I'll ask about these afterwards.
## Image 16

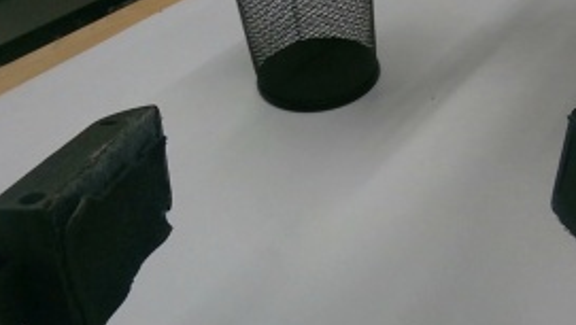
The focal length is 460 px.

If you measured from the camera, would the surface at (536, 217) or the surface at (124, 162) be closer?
surface at (124, 162)

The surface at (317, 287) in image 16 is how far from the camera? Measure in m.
0.199

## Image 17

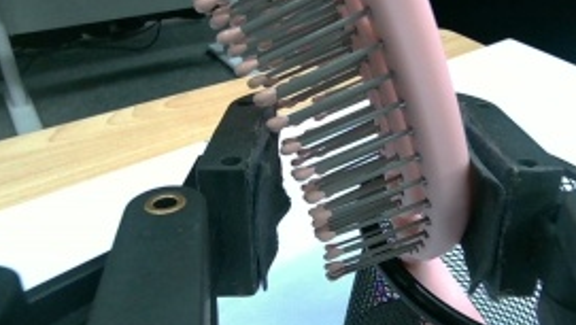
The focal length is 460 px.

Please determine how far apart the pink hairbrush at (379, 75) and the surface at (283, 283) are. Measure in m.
0.172

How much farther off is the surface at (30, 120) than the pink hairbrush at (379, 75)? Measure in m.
1.395

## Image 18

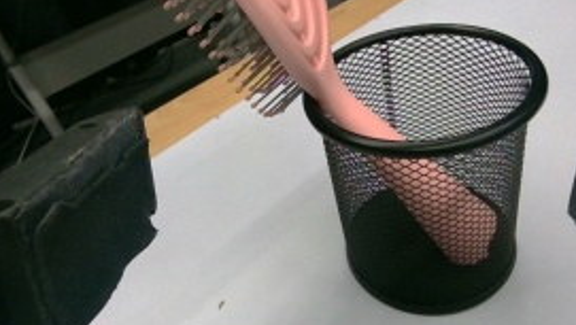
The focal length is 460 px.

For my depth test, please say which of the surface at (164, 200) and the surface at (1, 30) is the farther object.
surface at (1, 30)

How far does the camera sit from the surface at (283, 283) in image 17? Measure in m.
0.234

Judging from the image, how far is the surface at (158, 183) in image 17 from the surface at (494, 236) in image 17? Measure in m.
0.238

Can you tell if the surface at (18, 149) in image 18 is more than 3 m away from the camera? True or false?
False

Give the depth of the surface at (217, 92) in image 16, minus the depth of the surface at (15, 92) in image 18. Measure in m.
-1.175

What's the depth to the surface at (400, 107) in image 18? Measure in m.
0.226

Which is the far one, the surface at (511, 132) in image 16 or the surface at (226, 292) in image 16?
surface at (511, 132) in image 16

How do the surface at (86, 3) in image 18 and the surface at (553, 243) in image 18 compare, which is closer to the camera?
surface at (553, 243) in image 18

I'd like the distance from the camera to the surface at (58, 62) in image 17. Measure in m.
1.826

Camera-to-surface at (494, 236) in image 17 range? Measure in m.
0.081

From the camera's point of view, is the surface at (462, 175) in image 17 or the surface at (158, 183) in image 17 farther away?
surface at (158, 183) in image 17

